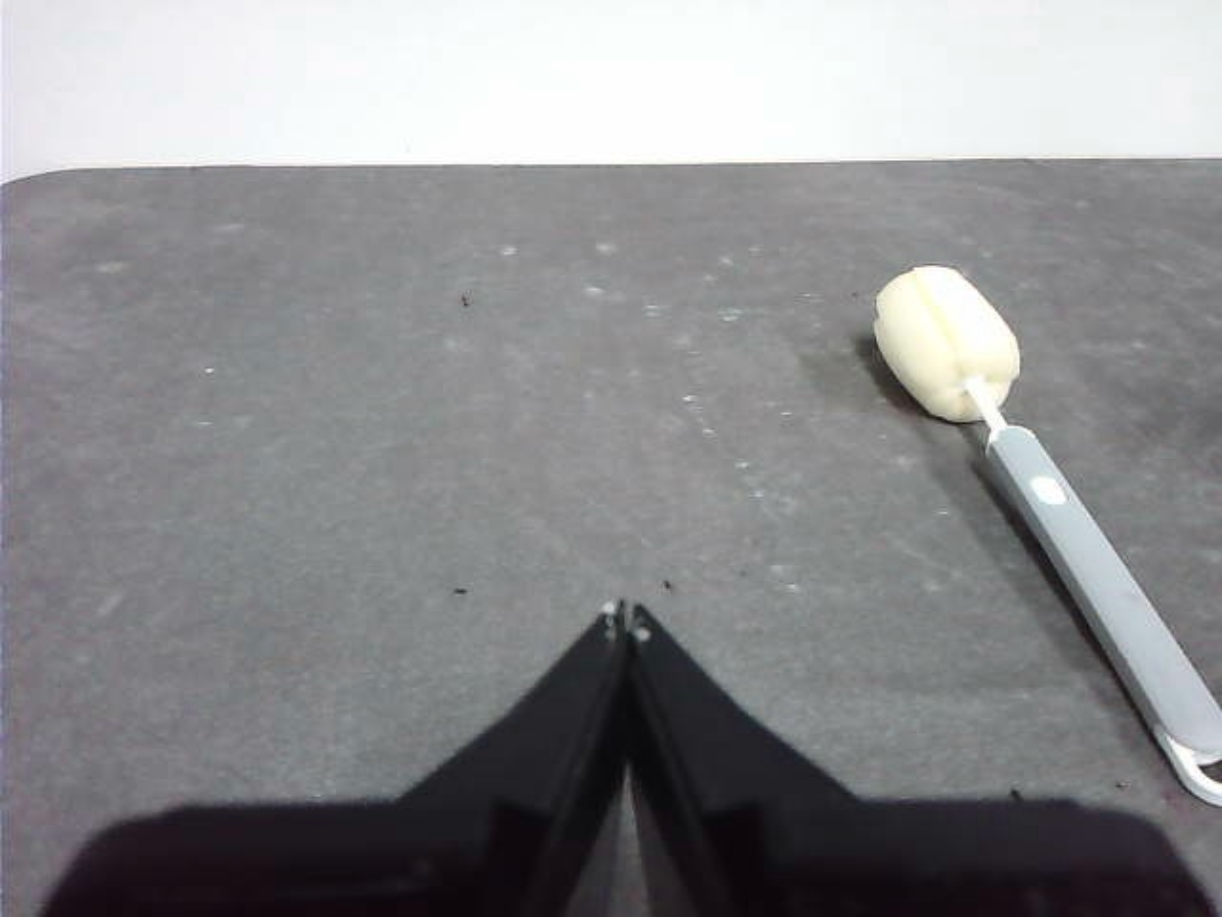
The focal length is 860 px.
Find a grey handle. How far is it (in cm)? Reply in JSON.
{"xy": [1148, 658], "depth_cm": 26.7}
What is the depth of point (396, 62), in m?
0.66
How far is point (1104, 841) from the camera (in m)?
0.05
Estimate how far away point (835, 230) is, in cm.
62.1
